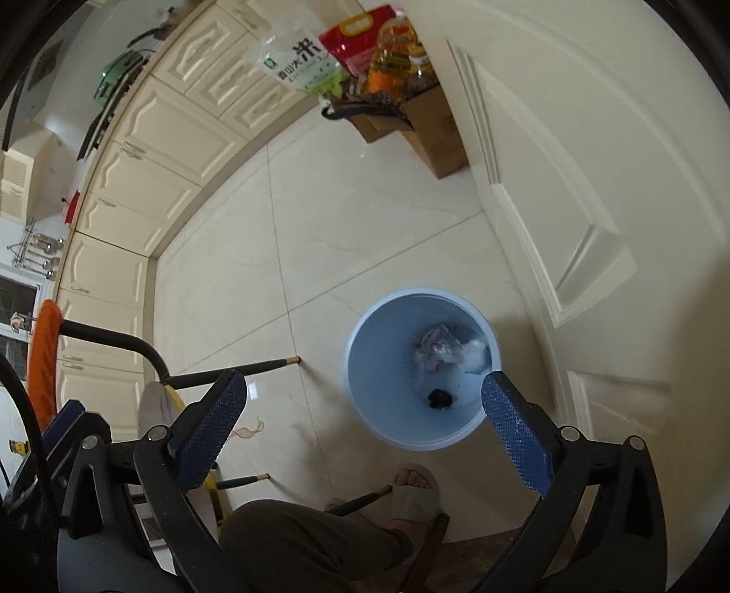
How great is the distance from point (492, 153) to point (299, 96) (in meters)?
1.09

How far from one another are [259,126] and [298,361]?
107.9cm

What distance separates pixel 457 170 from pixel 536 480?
30.91 inches

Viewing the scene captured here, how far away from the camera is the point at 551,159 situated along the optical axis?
0.16 meters

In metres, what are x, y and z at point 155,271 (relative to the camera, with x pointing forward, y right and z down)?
(1.588, -1.460, -0.159)

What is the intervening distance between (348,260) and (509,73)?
695 millimetres

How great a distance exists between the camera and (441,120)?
51.1 cm

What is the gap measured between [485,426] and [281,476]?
0.65m

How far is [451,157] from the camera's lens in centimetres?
63.0

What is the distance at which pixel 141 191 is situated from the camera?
1114 millimetres

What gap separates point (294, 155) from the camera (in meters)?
1.07

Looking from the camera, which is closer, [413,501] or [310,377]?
[413,501]

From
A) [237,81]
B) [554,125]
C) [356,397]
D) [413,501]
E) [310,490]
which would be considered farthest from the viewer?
[237,81]

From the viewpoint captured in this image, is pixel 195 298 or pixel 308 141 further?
pixel 195 298

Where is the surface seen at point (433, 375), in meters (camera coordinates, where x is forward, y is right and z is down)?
(0.595, 0.158, 0.180)

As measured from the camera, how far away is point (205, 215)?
135.3 centimetres

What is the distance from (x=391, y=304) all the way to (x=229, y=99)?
1159mm

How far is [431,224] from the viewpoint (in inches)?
27.97

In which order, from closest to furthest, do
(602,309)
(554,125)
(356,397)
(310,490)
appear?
(554,125) → (602,309) → (356,397) → (310,490)

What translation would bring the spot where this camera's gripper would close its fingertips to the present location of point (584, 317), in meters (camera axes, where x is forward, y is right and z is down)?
(0.081, 0.214, -0.014)

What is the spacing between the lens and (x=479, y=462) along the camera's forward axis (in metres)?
0.52

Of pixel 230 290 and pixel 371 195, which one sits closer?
pixel 371 195

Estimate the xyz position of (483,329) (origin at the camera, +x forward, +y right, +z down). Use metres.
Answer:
(0.367, 0.170, 0.049)

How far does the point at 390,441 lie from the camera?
390 mm

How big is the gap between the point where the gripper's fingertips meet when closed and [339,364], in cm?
64.1

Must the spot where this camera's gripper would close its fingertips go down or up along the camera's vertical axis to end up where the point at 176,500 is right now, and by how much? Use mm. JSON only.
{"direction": "down", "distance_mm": 18}

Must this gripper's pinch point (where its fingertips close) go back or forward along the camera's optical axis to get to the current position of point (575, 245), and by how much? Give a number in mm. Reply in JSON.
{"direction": "forward", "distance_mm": 57}
